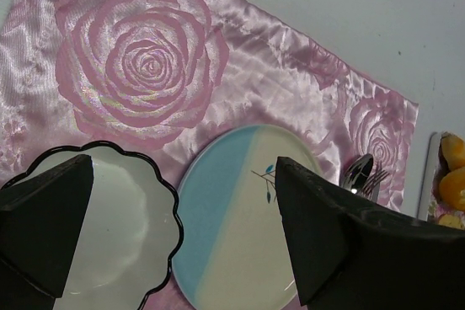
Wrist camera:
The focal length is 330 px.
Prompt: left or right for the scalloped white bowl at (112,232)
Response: left

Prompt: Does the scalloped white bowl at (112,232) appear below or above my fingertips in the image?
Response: below

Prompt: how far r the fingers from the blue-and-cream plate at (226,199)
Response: 20 centimeters

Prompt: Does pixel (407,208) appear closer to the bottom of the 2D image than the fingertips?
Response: yes

